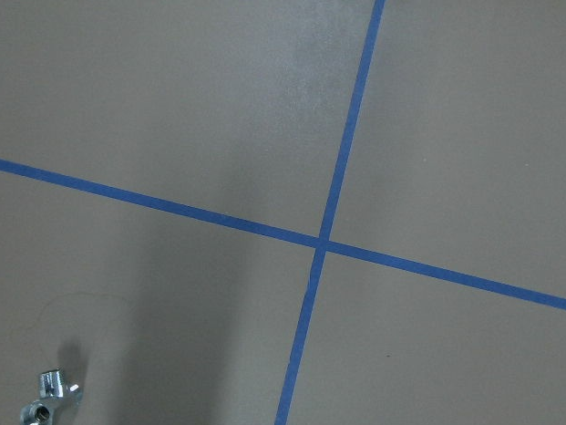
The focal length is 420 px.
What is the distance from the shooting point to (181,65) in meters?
0.41

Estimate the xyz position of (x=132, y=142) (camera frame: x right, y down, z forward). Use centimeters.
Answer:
(-14.2, -6.6, 39.5)

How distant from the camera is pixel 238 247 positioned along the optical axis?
0.39 meters

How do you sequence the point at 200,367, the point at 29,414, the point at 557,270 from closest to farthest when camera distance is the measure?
the point at 29,414 → the point at 200,367 → the point at 557,270

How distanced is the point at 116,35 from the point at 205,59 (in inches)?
3.54

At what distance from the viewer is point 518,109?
16.43 inches

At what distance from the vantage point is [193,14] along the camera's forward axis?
0.41 m

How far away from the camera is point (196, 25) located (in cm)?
41.2

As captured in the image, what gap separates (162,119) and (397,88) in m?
0.23

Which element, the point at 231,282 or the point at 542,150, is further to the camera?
the point at 542,150

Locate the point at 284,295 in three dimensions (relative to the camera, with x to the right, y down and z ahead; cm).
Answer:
(0.2, 7.6, 38.6)

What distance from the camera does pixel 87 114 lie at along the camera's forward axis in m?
0.40

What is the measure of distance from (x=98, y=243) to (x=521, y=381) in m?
0.41

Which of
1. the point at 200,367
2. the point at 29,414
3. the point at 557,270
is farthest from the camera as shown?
the point at 557,270

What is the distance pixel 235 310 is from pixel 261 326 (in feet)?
0.09

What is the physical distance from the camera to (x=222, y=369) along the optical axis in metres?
0.38

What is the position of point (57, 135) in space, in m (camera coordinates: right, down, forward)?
(-0.211, -0.072, 0.393)

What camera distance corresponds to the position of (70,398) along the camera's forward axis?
35.6 centimetres

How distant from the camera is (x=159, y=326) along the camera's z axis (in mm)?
377

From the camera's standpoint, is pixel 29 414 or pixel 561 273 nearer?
pixel 29 414

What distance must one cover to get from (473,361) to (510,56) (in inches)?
11.93

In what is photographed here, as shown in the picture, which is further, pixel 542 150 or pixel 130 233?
pixel 542 150

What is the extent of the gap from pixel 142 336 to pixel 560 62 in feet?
1.60
